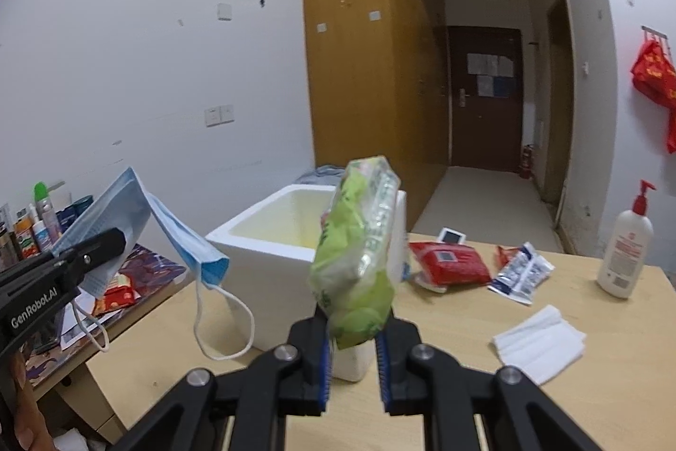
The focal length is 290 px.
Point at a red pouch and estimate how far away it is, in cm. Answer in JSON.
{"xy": [449, 269], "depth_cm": 39.7}
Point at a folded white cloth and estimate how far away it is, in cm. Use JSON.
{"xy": [539, 343], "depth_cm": 29.1}
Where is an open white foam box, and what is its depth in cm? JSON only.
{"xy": [277, 260], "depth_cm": 24.5}
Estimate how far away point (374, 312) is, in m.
0.090
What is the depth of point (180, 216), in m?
1.075
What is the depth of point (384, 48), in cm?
145.9
